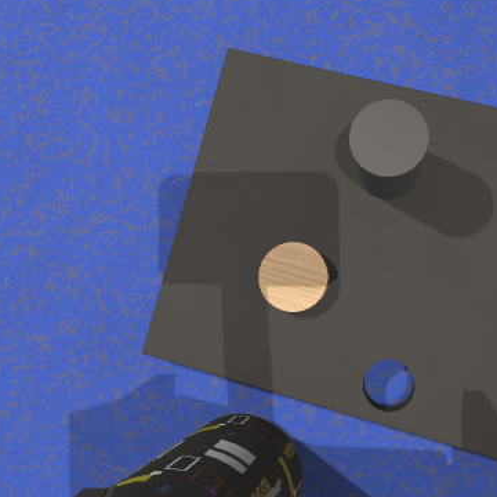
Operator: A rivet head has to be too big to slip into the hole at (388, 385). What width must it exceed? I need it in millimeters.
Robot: 21 mm
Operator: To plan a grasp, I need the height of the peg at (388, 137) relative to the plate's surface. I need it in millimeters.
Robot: 48 mm
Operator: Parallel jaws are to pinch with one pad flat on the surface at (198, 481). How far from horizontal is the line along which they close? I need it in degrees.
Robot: 0 deg
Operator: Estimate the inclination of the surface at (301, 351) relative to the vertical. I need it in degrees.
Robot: 90 deg
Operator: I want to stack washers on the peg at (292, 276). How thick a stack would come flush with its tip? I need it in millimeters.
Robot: 8 mm
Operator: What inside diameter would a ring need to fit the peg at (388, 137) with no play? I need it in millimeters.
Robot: 27 mm
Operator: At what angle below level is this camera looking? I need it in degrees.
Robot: 77 deg
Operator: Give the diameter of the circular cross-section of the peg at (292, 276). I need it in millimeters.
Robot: 28 mm
